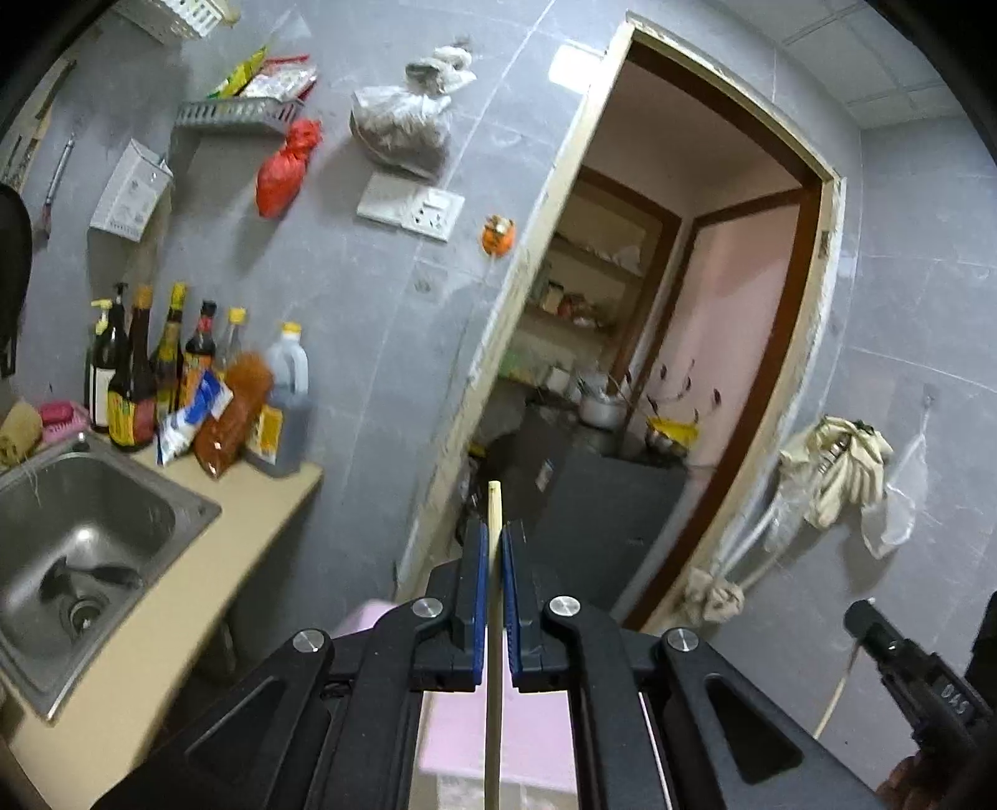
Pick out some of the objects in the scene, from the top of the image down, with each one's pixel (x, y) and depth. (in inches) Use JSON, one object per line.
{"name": "red plastic bag", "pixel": [280, 179], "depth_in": 17.7}
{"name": "white wall socket", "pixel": [413, 206], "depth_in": 21.7}
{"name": "dark glass bottle", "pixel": [199, 351], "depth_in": 21.1}
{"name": "dark glass bottle", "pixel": [166, 361], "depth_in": 19.1}
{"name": "silver metal pot", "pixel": [597, 409], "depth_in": 56.1}
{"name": "blue white packet", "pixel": [176, 433], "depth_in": 18.4}
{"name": "brown plastic bag", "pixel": [219, 442], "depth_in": 19.5}
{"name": "clear plastic jug", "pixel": [276, 445], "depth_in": 22.0}

